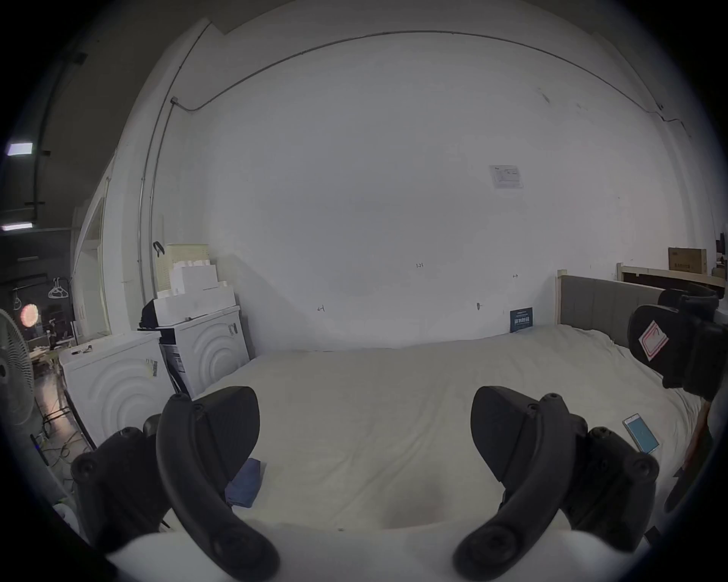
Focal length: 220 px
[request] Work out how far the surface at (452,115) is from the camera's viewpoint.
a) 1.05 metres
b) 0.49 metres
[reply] a) 1.05 metres
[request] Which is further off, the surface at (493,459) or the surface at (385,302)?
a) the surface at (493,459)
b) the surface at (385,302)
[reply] b) the surface at (385,302)
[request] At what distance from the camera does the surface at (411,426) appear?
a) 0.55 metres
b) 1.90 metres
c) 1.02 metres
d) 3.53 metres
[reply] a) 0.55 metres
